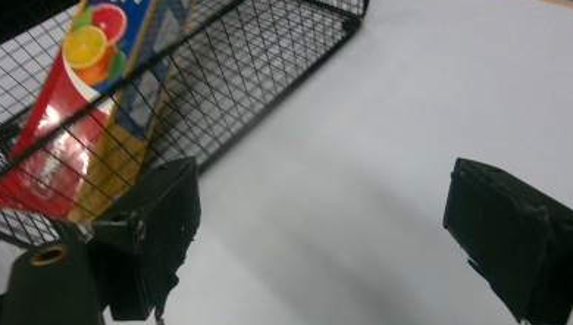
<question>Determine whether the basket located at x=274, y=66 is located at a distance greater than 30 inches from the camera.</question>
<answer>No.</answer>
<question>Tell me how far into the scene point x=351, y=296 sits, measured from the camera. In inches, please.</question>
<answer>Point x=351, y=296 sits 7.4 inches from the camera.</answer>
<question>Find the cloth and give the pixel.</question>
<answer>I can't find the cloth in this picture.</answer>
